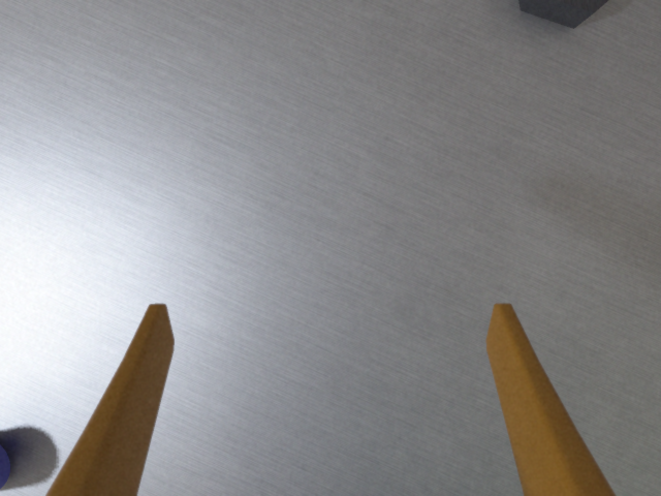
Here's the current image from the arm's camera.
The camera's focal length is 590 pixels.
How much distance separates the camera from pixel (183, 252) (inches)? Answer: 9.7 in
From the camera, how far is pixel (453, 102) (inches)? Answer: 9.3 in
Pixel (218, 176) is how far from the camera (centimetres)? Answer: 24.3 cm
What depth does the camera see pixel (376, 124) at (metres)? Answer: 0.239 m
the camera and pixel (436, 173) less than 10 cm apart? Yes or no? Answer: no
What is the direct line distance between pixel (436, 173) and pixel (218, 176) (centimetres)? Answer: 9.0 cm
